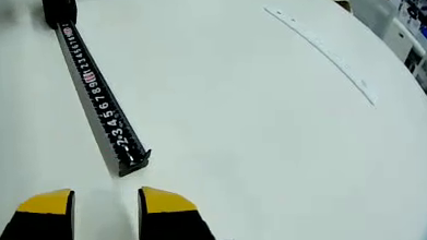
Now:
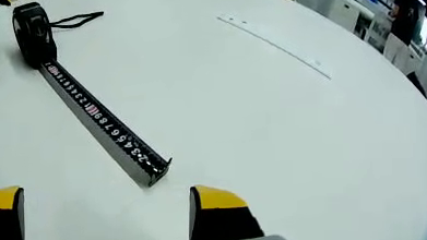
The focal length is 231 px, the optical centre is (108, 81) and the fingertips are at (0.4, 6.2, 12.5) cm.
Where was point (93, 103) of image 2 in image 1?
[93, 70]
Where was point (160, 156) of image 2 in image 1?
[140, 144]
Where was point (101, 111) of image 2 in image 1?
[97, 80]
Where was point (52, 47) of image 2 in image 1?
[73, 9]
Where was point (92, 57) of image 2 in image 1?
[113, 25]
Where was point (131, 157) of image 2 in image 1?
[109, 137]
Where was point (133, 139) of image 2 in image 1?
[120, 117]
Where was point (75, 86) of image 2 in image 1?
[82, 51]
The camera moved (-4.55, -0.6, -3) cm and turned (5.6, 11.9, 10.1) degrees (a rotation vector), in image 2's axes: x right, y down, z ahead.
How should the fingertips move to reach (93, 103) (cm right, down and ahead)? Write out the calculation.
In image 1: (93, 70)
Lens distortion: small
With the camera's turn undone = (93, 70) rotated by (-5.6, -11.9, -10.1) degrees = (44, 100)
Shift in x = 44 - 93 = -49 px
Pixels from centre = 44 - 108 = -64 px
Depth = (focal length * move right - pixels from centre * move ahead) / shift = (231 * (-4.55) - (-64) * (-3)) / (-49) = (-1051.05 - 192) / (-49) = -1243.05 / (-49) = 25.4 cm
Right of the camera = (x - centre x) * depth / focal length = (93 - 108) * 25.4 / 231 = -1.6 cm
Down from the camera = (y - centre y) * depth / focal length = (103 - 81) * 25.4 / 231 = 2.4 cm
From the fingertips = (right, down, depth) - fingertips = (-1.6, 2.4, 25.4) - (0.4, 6.2, 12.5) = (-2.0, -3.8, 12.9) cm
Between the fingers? no
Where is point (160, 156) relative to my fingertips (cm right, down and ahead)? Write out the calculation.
In image 1: (140, 144)
Lens distortion: small
With the camera's turn undone = (140, 144) rotated by (-5.6, -11.9, -10.1) degrees = (105, 165)
Shift in x = 105 - 160 = -55 px
Pixels from centre = 105 - 108 = -3 px
Depth = (focal length * move right - pixels from centre * move ahead) / shift = (231 * (-4.55) - (-3) * (-3)) / (-55) = (-1051.05 - 9) / (-55) = -1060.05 / (-55) = 19.3 cm
Right of the camera ≈ 4.5 cm
Down from the camera ≈ 6.7 cm
From the fingertips = (right, down, depth) - fingertips = (4.5, 6.7, 19.3) - (0.4, 6.2, 12.5) = (4.1, 0.5, 6.8) cm
Between the fingers? no
